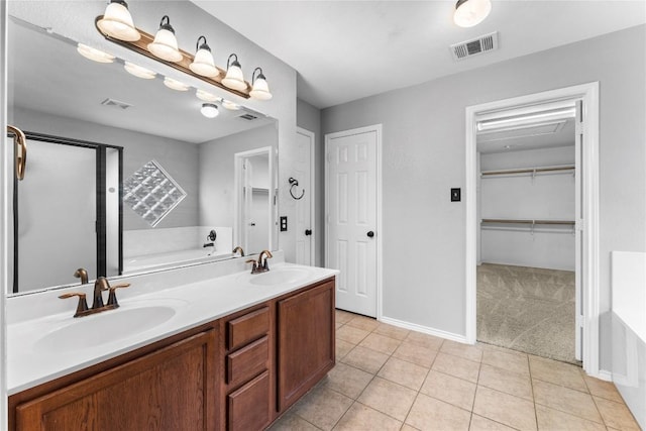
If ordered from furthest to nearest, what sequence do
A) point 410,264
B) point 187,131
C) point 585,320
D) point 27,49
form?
point 410,264 > point 585,320 > point 187,131 > point 27,49

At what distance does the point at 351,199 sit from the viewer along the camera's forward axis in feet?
10.5

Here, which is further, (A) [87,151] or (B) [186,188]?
(B) [186,188]

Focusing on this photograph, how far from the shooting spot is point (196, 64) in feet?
5.19

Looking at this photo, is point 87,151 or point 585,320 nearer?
point 87,151

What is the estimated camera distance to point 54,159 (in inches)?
48.0

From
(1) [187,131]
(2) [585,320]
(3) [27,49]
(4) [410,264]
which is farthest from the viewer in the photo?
(4) [410,264]

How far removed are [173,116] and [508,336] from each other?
11.1 ft

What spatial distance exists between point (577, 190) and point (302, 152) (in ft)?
8.35

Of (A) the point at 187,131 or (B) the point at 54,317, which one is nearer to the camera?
(B) the point at 54,317

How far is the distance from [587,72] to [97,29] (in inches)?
124

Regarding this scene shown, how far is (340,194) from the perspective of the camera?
3297 mm

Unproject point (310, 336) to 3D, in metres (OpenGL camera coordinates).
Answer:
(-0.08, -0.77, -1.74)

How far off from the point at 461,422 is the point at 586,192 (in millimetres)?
1866

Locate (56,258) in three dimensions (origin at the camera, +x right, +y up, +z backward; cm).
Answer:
(-119, -19, -123)

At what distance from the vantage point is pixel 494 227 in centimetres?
592

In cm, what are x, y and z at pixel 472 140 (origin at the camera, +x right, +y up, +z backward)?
(138, 69, -252)

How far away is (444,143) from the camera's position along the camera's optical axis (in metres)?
2.62

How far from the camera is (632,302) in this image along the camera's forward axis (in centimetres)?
189

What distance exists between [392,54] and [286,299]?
208 cm

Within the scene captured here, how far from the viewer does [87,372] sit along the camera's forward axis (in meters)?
0.84

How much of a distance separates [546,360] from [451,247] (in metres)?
1.14

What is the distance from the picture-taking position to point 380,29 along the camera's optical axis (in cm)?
195
